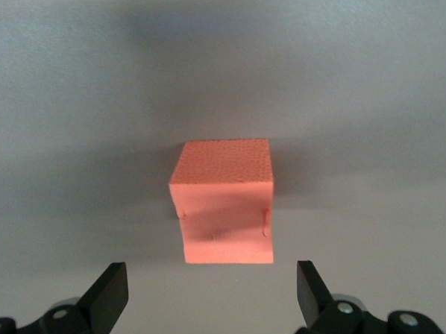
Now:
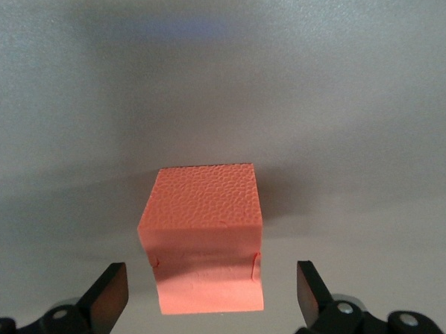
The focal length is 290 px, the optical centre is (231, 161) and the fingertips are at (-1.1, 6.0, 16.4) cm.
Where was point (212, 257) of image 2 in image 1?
[230, 212]
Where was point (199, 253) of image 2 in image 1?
[219, 208]
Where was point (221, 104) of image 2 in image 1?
[240, 85]
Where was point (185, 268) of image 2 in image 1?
[207, 221]
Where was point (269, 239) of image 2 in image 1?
[280, 209]
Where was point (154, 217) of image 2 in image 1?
[183, 176]
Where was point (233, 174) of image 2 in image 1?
[250, 146]
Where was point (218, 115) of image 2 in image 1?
[237, 95]
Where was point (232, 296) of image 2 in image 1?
[246, 248]
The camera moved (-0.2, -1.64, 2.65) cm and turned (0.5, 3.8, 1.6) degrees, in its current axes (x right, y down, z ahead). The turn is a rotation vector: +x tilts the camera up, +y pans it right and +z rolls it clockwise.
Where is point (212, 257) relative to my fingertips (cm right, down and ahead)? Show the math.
Match in image 1: (230, 212)
Lens distortion: small
With the camera's turn undone = (230, 212) rotated by (-0.5, -3.8, -1.6) degrees = (212, 215)
Disparity in y = 215 - 257 = -42 px
Pixels from centre = 215 - 161 = 54 px
Depth = (focal length × move down - pixels from centre × move ahead) / disparity = (290 × (-1.64) - 54 × 2.65) / (-42) = (-475.6 - 143.1) / (-42) = -618.7 / (-42) = 14.7 cm
Right of the camera = (x - centre x) × depth / focal length = (212 - 231) × 14.7 / 290 = -1.0 cm
Down from the camera = (y - centre y) × depth / focal length = (257 - 161) × 14.7 / 290 = 4.9 cm
Offset = (right, down, depth) - fingertips = (-1.0, 4.9, 14.7) - (-1.1, 6.0, 16.4) = (0.1, -1.1, -1.7) cm
Would the fingertips close on that exact spot? maybe
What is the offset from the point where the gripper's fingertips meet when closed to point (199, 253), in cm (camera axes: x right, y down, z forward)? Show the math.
Match in image 1: (219, 208)
Lens distortion: small
With the camera's turn undone = (219, 208) rotated by (-0.5, -3.8, -1.6) degrees = (201, 211)
Disparity in y = 211 - 253 = -42 px
Pixels from centre = 211 - 161 = 50 px
Depth = (focal length × move down - pixels from centre × move ahead) / disparity = (290 × (-1.64) - 50 × 2.65) / (-42) = (-475.6 - 132.5) / (-42) = -608.1 / (-42) = 14.5 cm
Right of the camera = (x - centre x) × depth / focal length = (199 - 231) × 14.5 / 290 = -1.6 cm
Down from the camera = (y - centre y) × depth / focal length = (253 - 161) × 14.5 / 290 = 4.6 cm
Offset = (right, down, depth) - fingertips = (-1.6, 4.6, 14.5) - (-1.1, 6.0, 16.4) = (-0.5, -1.4, -1.9) cm
Would the fingertips close on that exact spot? maybe
